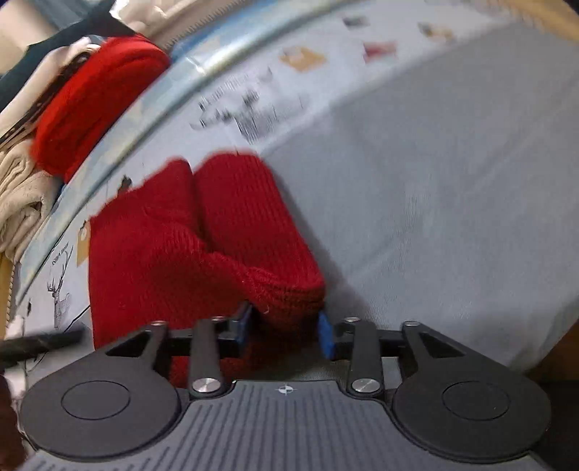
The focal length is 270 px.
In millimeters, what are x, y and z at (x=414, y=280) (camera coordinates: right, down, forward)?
(112, 32, 222)

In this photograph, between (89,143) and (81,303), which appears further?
(89,143)

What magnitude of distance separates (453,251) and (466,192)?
6.8cm

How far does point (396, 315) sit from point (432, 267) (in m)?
0.054

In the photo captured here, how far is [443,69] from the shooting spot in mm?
306

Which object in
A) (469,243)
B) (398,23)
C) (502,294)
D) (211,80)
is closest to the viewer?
(502,294)

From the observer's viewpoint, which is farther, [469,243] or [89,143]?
[89,143]

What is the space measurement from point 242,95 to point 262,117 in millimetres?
107

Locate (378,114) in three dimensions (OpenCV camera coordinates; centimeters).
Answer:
(11.8, -16.9, 31.3)

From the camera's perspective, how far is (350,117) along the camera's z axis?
328 mm

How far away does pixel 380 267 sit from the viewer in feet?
0.785

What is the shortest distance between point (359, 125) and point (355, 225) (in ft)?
0.477

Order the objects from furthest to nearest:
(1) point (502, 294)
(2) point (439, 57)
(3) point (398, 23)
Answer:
(3) point (398, 23)
(2) point (439, 57)
(1) point (502, 294)

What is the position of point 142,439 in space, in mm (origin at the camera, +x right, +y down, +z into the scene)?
(-28, 37, 36)

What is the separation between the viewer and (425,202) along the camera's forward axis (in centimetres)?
24.5

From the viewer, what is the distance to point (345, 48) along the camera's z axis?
0.411 metres

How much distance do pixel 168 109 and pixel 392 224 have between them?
58.3 centimetres

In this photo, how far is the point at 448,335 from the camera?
0.627 ft

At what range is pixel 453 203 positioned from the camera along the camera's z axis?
23.3 cm

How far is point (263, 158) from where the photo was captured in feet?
1.170

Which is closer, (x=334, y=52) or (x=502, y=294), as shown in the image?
(x=502, y=294)

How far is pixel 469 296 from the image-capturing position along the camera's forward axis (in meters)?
0.195
